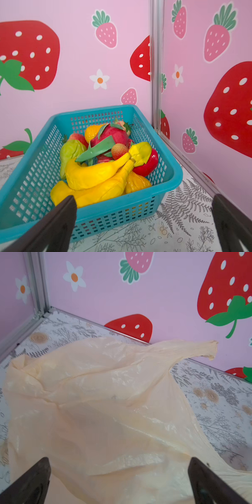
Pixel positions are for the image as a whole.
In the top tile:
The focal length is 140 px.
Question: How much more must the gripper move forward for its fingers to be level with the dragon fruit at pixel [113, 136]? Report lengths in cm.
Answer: Still 24.0 cm.

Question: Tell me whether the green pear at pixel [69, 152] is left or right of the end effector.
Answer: It's left for the green pear at pixel [69, 152].

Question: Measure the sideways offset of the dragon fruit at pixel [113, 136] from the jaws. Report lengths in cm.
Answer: I'd say 7.4 cm left.

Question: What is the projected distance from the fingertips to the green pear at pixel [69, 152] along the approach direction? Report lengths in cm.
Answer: About 22.0 cm, forward only.

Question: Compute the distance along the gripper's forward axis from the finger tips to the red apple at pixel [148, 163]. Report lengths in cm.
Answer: The red apple at pixel [148, 163]: 14.7 cm.

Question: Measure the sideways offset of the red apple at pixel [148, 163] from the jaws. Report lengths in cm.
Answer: For the red apple at pixel [148, 163]: 1.0 cm right.

